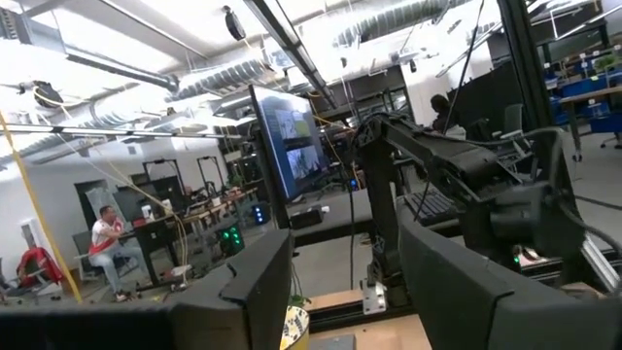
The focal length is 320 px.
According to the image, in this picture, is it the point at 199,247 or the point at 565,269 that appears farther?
the point at 199,247

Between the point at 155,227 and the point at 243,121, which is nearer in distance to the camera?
the point at 155,227

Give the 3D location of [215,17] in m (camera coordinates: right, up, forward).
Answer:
(-1.222, 1.992, 3.889)

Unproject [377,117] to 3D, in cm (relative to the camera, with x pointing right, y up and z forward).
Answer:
(11.5, 11.0, 56.7)

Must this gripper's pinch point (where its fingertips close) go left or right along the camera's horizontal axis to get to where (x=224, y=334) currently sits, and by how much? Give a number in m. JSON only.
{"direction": "left", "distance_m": 0.024}

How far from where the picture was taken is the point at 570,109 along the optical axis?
4.430 meters

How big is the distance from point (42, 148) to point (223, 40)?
3187 mm

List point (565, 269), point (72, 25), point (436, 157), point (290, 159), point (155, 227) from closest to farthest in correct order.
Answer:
point (436, 157) < point (565, 269) < point (290, 159) < point (72, 25) < point (155, 227)

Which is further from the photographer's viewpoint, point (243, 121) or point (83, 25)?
point (243, 121)

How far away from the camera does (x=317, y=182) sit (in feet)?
4.815

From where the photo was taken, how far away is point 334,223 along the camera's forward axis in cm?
112.0

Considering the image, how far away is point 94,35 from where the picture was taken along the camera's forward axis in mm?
3697

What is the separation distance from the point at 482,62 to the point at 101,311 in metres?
5.476

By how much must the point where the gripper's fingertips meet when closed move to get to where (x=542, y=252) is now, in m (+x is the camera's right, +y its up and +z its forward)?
(0.231, -0.059, 0.217)

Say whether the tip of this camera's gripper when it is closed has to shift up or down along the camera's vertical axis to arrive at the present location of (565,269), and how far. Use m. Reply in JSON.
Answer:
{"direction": "down", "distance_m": 0.169}

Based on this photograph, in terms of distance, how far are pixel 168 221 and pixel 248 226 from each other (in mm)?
1346

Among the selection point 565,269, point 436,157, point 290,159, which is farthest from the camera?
point 290,159

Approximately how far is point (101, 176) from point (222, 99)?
2.312 m

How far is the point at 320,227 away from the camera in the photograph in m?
1.115

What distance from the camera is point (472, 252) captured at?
78mm

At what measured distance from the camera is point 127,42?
3.954 meters

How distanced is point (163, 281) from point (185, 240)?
0.628m

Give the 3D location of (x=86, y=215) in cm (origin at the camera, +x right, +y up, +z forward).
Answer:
(-355.8, -58.2, 487.3)

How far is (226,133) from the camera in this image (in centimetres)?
569.6

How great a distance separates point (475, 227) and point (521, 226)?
0.060 meters

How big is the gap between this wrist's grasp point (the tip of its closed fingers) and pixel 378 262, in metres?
0.663

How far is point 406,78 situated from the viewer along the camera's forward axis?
536.4cm
